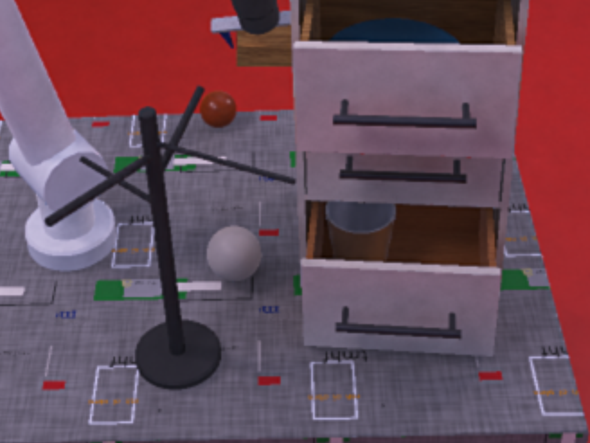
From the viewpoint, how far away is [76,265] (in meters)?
1.596

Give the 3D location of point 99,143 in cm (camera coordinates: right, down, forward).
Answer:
(-29.6, -11.8, 181.0)

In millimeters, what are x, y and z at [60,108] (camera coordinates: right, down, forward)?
(-292, -139, 1480)

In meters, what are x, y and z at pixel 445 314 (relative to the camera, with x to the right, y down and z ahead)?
(0.173, 0.106, 1.425)

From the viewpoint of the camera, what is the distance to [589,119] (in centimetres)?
283.1

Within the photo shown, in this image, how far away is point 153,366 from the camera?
1.459m

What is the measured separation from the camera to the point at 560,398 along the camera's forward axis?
1.430 m

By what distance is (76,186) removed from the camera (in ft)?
5.013

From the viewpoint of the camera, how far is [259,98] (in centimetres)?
293.3

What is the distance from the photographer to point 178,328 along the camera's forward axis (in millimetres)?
1443

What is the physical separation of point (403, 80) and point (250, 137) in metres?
0.615

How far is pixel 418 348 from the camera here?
146.8 cm

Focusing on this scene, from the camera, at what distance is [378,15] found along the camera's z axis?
1.419 metres
